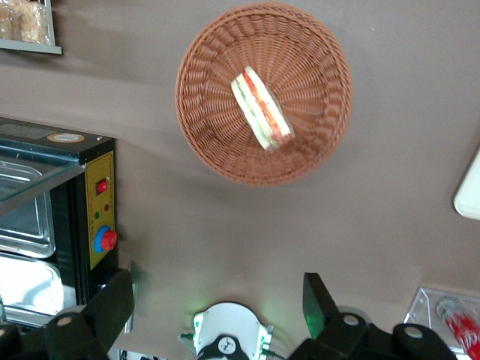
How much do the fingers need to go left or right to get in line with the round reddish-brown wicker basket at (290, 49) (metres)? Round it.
Right 0.10 m.
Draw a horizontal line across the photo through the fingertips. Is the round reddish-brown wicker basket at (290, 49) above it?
Yes.
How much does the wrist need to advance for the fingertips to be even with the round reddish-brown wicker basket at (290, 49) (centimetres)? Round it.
About 36 cm.
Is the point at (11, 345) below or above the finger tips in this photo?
Below.
